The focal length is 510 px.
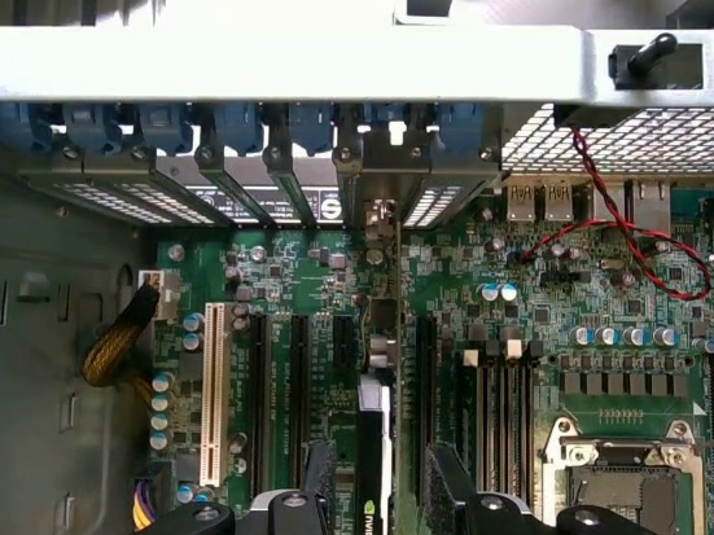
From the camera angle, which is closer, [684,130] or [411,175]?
[411,175]

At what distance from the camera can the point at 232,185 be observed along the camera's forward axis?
0.564 feet

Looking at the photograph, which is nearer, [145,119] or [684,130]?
[145,119]

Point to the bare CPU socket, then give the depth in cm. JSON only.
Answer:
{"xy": [620, 476], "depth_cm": 24.7}

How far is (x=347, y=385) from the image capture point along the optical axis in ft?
0.829

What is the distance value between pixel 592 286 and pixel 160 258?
0.716ft

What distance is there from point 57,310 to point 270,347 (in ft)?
0.323

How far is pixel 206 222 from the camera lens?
24.3 centimetres

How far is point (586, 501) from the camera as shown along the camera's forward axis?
24.6 cm

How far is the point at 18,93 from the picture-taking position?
0.107 m

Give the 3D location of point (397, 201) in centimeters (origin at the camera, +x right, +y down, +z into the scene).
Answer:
(1.4, -2.4, 18.5)

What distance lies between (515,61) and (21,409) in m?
0.179

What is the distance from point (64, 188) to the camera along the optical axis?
16.6 centimetres

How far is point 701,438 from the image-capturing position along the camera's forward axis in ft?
0.823

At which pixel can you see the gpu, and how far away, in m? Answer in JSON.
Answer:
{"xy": [371, 476], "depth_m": 0.166}

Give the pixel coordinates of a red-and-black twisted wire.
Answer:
[631,240]

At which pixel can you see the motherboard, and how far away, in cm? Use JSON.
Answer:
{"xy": [512, 328], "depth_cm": 25.1}

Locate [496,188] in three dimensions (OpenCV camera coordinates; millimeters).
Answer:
(63, -36, 233)

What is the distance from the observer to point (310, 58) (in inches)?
4.23

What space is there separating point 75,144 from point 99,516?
162 mm
